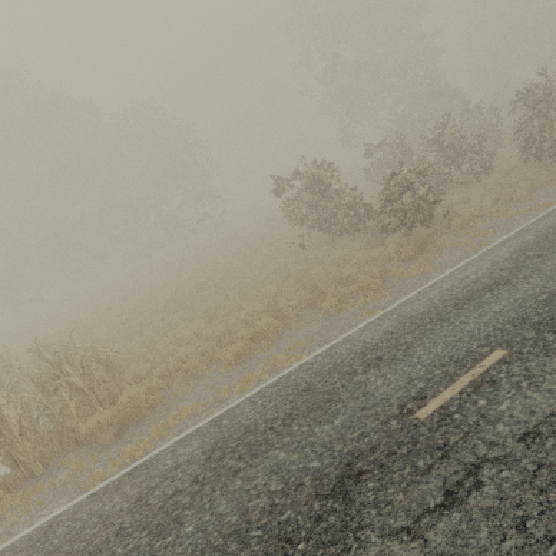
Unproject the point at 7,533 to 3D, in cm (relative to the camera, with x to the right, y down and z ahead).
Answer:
(-418, 402, 727)

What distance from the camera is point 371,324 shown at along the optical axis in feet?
30.3

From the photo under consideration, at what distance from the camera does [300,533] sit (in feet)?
14.4

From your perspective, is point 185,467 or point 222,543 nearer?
point 222,543

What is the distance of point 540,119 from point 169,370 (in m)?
16.7

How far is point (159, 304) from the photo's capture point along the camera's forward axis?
20.3 metres

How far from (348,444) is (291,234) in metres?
22.1

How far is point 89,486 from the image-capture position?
7572 mm

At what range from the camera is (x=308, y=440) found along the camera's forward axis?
5.94m

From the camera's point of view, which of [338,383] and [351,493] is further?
[338,383]

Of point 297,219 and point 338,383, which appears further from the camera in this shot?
point 297,219

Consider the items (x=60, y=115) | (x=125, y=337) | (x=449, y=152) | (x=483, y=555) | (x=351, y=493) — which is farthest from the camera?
(x=60, y=115)

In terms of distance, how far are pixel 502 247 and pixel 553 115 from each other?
1009cm

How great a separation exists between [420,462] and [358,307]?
6553mm

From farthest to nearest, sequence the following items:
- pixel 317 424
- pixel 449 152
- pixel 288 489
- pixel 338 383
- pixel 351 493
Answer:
pixel 449 152
pixel 338 383
pixel 317 424
pixel 288 489
pixel 351 493

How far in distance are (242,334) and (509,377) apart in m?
7.40

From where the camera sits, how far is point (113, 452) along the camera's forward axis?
8.64 metres

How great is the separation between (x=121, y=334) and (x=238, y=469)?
12543 millimetres

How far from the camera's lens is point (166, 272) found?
2970 cm
